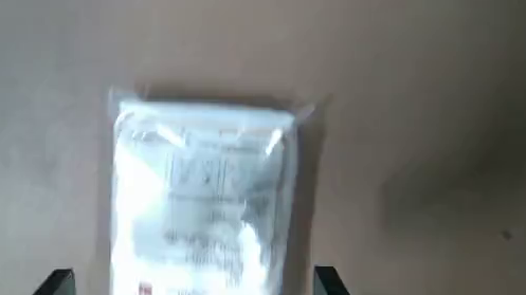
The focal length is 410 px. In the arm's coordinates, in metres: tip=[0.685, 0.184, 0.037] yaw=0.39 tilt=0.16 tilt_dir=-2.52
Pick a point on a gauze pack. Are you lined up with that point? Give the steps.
Gauze pack: at (198, 211)
Where the gripper would land: (206, 252)
Gap right in the image ≈ -0.003 m
Gap up in the image ≈ 0.017 m
Image right, in the arm's axes = (cos(yaw), sin(yaw)) = (cos(0.39), sin(0.39)) = (0.925, 0.380)
Image up, in the arm's axes = (-sin(yaw), cos(yaw)) = (-0.380, 0.925)
Move = gap right * image right + gap up * image up = -0.003 * (0.925, 0.380) + 0.017 * (-0.380, 0.925) = (-0.009, 0.015) m
Goal = tip + move = (0.685, 0.184) + (-0.009, 0.015) = (0.676, 0.199) m
Distance to move = sqrt((-0.009)^2 + 0.015^2) = 0.017 m
Lined up (within 0.02 m)? 0.017 < 0.02, so yes
